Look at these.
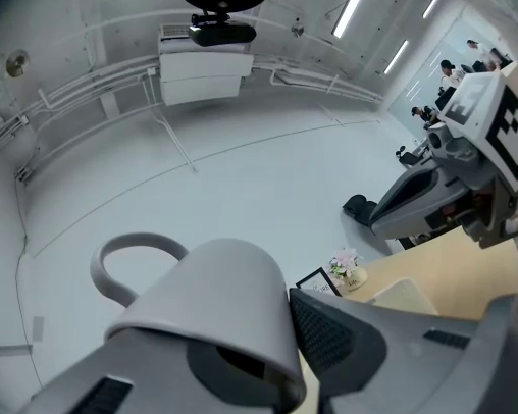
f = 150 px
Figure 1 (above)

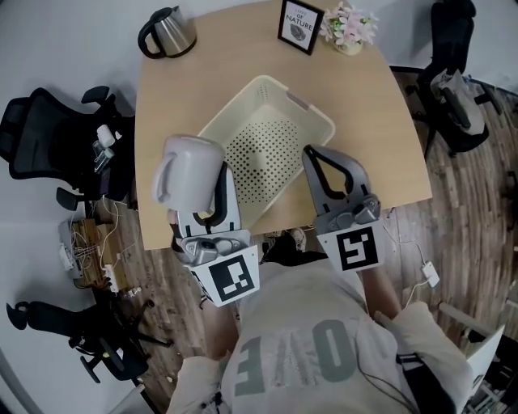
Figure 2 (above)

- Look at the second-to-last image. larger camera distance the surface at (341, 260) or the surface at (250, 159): surface at (250, 159)
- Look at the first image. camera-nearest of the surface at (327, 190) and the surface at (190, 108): surface at (327, 190)
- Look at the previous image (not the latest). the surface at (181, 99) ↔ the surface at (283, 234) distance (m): 1.6
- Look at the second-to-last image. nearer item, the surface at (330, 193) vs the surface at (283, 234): surface at (283, 234)
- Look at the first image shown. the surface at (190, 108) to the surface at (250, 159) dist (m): 1.1
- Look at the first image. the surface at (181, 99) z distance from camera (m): 1.3
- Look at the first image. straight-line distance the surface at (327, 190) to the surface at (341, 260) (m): 1.0
